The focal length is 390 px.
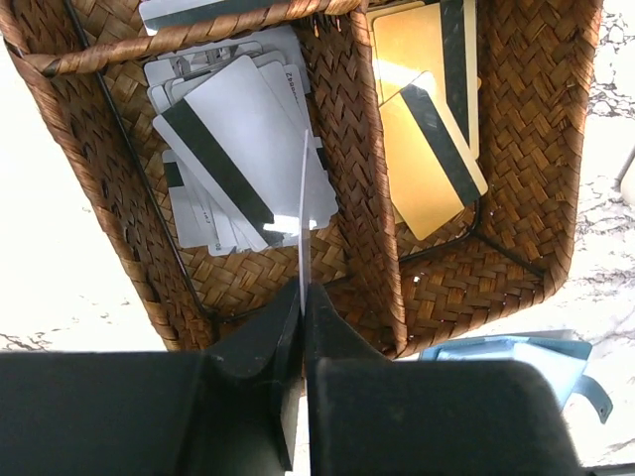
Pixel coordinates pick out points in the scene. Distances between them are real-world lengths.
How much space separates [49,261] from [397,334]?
18.1cm

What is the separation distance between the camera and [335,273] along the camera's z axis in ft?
0.81

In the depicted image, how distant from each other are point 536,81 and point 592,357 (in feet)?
1.09

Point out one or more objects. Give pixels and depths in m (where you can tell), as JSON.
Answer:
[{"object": "thin white credit card", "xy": [303, 219]}, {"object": "brown woven basket", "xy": [357, 198], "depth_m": 0.182}]

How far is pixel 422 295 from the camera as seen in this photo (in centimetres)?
21.9

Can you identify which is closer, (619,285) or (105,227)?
(105,227)

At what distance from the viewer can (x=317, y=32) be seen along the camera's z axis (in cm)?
15.9

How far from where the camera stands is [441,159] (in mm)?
223

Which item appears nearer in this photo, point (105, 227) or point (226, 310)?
point (105, 227)

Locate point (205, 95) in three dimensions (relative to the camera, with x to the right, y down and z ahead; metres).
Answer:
(-0.052, -0.067, 0.176)

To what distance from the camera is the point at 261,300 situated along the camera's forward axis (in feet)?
0.79

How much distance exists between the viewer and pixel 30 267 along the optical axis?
19.8cm

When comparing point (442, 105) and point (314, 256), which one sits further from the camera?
point (314, 256)

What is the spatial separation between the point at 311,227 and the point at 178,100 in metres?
0.09

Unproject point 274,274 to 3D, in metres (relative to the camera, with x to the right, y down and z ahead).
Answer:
(-0.028, 0.019, 0.237)

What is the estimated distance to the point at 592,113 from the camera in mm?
257

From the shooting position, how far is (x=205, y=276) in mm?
223

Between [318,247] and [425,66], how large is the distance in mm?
115
